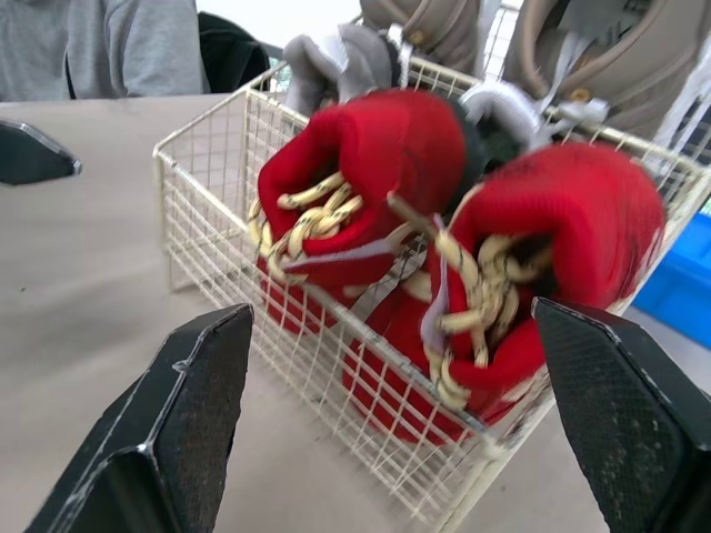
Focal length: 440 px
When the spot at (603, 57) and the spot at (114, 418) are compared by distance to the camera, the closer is the spot at (114, 418).
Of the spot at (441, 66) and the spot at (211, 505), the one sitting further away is the spot at (441, 66).
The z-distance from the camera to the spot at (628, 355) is 7 cm.
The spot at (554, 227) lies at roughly 11 cm from the camera.
